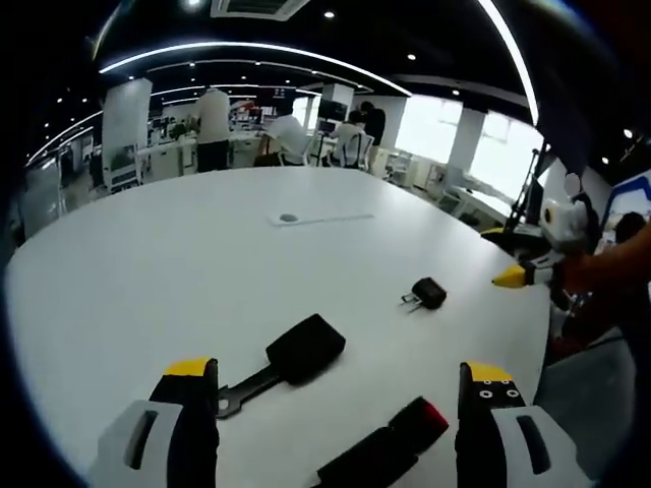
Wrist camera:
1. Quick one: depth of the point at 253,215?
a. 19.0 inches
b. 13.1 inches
a.
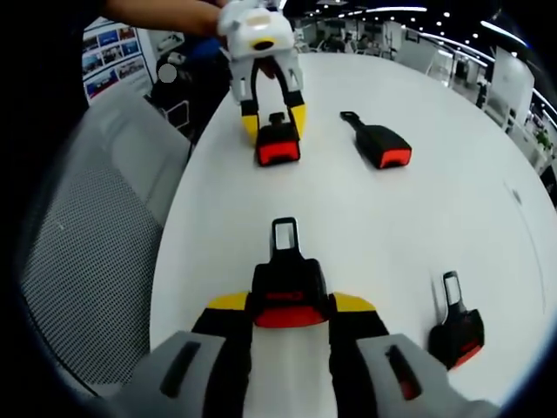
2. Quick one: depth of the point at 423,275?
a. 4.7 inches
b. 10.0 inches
a.
